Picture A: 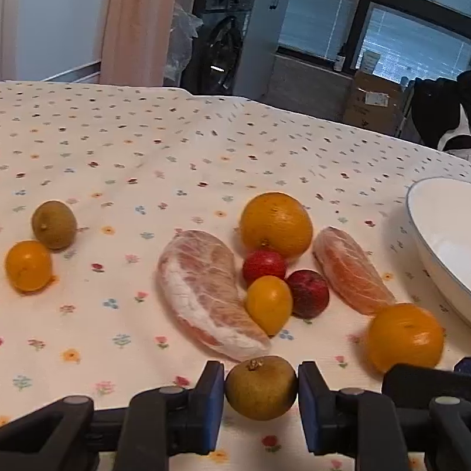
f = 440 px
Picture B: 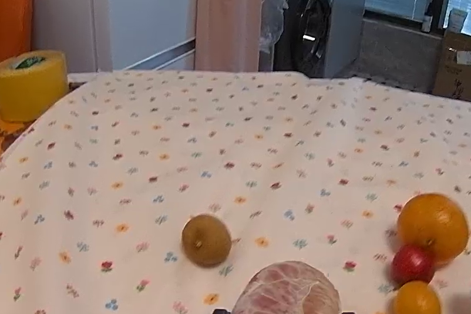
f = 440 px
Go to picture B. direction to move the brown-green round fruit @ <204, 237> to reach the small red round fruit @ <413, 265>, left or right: right
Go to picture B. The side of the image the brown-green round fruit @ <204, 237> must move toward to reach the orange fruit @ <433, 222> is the right.
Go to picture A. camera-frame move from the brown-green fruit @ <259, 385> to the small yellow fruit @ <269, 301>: 0.4 cm right, 2.1 cm up and 7.7 cm forward
